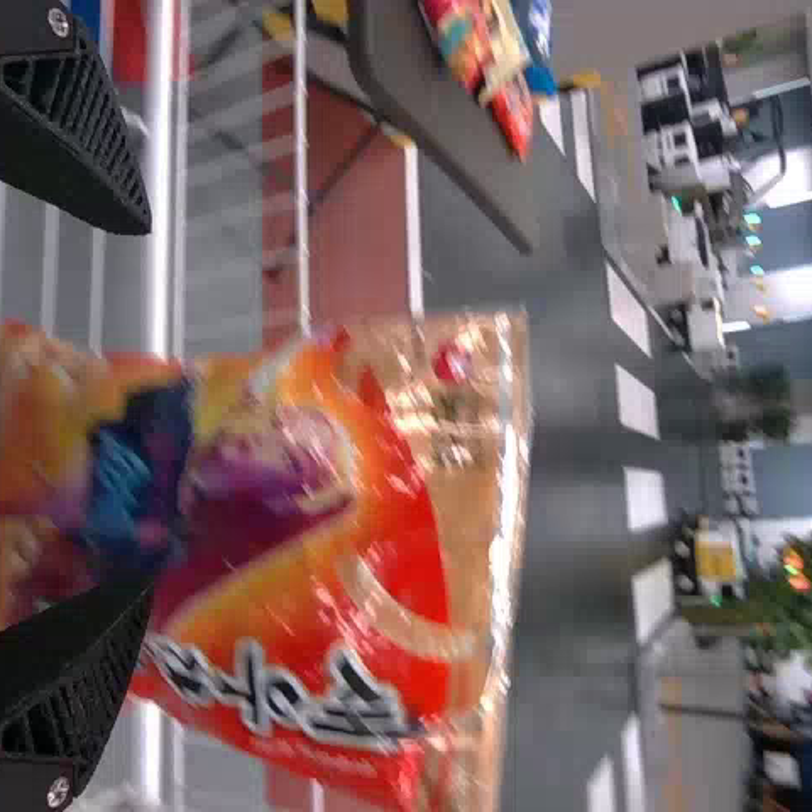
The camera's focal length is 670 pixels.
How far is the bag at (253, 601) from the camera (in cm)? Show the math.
Physical size: about 12.7 cm
Edge pixels: (248, 750), (264, 353)
Size in pixels = sqrt((264 - 248)^2 + (750 - 353)^2) = 397 px
Depth = focal length * physical size / size in pixels = 670 * 12.7 / 397 = 21.4 cm
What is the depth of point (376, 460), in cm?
20.8
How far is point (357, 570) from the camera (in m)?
0.199
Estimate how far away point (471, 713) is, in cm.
20.2
